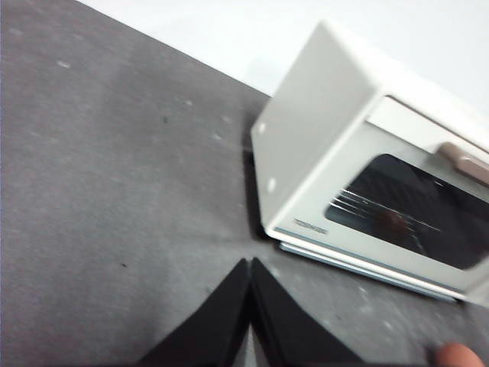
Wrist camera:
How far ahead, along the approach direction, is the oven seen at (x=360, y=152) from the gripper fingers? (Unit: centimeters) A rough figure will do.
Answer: 18
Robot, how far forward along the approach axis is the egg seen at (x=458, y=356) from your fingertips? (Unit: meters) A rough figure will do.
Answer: 0.17
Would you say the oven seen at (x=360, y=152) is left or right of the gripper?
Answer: right
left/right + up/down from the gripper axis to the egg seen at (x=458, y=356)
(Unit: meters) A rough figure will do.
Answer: right: 0.22, then down: 0.22
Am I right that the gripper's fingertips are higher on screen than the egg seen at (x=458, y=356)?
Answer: yes
